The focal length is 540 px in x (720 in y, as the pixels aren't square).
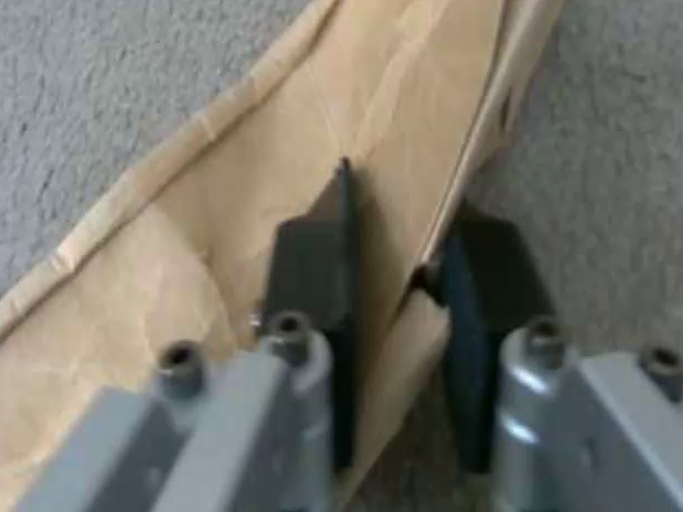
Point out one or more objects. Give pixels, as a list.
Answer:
- tan paper bag (372, 85)

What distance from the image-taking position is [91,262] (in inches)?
5.67

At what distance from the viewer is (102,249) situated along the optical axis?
0.471 feet

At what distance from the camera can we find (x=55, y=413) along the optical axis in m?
0.139

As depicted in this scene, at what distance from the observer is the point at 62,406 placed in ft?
0.456

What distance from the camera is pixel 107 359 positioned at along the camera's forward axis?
0.139m

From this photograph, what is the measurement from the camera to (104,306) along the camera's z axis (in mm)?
142
